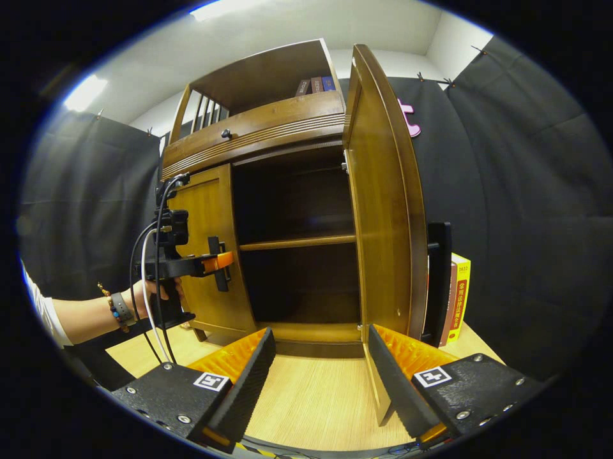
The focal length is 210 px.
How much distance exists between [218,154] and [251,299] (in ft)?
1.381

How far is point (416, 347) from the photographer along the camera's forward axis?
0.087m

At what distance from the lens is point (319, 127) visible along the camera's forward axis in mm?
376

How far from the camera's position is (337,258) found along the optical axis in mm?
718

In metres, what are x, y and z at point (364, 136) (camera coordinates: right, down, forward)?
(0.056, -0.106, 0.179)

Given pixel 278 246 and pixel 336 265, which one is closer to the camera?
pixel 278 246

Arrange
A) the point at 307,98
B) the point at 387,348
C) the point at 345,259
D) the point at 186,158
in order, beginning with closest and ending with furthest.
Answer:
the point at 387,348
the point at 307,98
the point at 186,158
the point at 345,259

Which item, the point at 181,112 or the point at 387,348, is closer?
the point at 387,348

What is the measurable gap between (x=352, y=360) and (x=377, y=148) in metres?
0.529

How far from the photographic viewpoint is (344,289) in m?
0.711

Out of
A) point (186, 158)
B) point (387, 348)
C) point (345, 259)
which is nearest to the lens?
point (387, 348)

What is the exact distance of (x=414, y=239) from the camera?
0.095 metres

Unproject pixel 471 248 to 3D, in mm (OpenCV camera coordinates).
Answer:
(744, 95, 704)

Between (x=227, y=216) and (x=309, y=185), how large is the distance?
0.372m

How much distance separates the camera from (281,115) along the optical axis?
1.319 feet

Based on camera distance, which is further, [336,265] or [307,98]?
[336,265]

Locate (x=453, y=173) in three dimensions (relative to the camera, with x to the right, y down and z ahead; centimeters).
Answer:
(66.7, -30.1, 72.9)

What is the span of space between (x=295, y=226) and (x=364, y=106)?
0.627 m

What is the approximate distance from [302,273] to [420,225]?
70.2 cm

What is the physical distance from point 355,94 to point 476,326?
46.94 inches

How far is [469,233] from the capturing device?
0.708 meters

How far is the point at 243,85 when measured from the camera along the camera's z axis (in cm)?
66.7

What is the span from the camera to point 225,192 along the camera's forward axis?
0.449 meters
